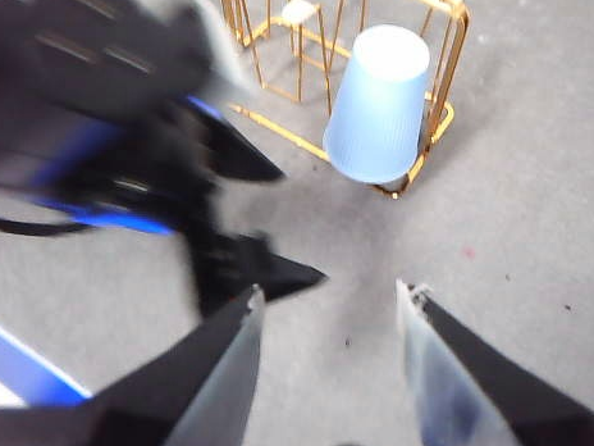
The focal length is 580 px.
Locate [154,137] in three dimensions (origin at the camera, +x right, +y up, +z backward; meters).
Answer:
(-0.058, 0.035, -0.238)

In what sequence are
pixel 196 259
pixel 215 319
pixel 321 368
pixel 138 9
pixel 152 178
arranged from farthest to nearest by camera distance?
1. pixel 321 368
2. pixel 196 259
3. pixel 152 178
4. pixel 138 9
5. pixel 215 319

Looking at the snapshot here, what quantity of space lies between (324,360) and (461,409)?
360mm

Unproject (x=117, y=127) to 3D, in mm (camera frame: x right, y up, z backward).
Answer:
(-67, 36, -221)

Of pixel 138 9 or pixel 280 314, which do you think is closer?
pixel 138 9

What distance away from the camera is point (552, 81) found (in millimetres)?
575

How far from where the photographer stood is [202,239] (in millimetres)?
287

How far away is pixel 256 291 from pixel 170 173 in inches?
5.46

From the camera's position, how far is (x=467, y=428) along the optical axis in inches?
3.58

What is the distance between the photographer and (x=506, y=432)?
0.254 ft

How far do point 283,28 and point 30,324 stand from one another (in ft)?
1.221

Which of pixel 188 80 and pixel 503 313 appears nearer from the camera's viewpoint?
pixel 188 80

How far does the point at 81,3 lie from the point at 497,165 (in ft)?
1.346

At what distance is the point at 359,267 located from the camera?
1.580 feet

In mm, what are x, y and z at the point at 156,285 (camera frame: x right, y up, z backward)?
(-111, -49, -474)

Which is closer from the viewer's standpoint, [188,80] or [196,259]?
[188,80]

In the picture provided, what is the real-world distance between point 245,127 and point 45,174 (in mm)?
335

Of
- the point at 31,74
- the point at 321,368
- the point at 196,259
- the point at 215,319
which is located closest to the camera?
the point at 215,319

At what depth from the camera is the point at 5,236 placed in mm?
494

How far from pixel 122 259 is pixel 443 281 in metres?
0.263

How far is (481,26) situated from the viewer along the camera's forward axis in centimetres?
61.3

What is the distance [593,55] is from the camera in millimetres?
592

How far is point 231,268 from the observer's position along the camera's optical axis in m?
0.289
